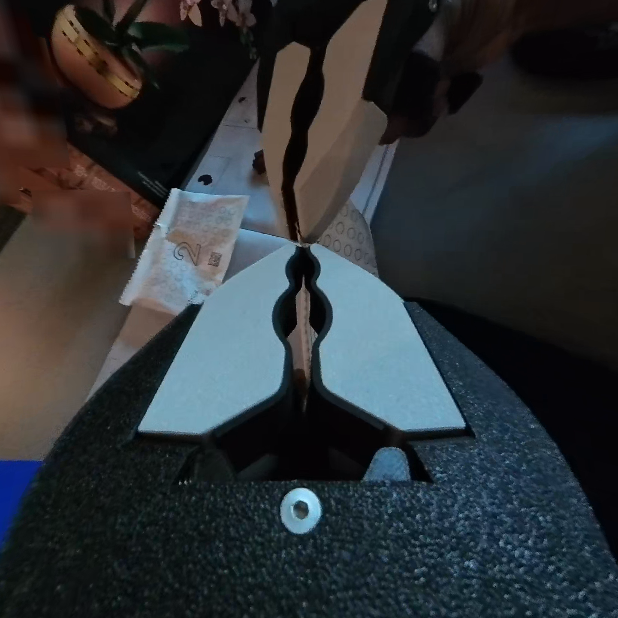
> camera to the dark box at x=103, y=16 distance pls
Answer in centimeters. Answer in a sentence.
In camera coordinates, the dark box at x=103, y=16 has a depth of 20.3 cm.
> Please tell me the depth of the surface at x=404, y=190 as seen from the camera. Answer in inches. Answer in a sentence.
The depth of the surface at x=404, y=190 is 9.8 in.
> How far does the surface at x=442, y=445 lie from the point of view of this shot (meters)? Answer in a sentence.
The surface at x=442, y=445 lies at roughly 0.066 m from the camera.
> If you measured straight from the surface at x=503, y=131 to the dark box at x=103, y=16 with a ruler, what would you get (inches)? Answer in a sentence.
The distance from the surface at x=503, y=131 to the dark box at x=103, y=16 is 11.2 in.
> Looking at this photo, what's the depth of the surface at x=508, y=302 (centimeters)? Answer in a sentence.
Looking through the camera, the surface at x=508, y=302 is about 21.1 cm away.
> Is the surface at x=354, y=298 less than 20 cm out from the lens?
Yes
